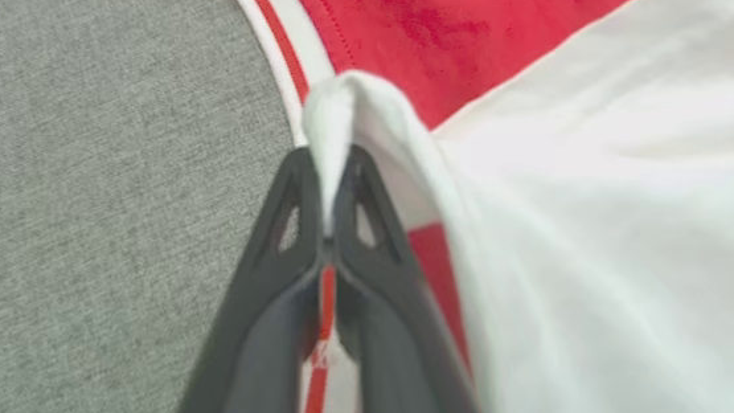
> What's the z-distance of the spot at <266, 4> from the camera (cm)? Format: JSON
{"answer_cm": 17.6}
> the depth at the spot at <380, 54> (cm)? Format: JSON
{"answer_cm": 17.0}
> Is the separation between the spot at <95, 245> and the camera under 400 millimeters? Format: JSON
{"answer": true}
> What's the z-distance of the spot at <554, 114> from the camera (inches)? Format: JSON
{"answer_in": 5.8}
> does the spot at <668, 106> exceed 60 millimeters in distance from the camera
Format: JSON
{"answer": true}
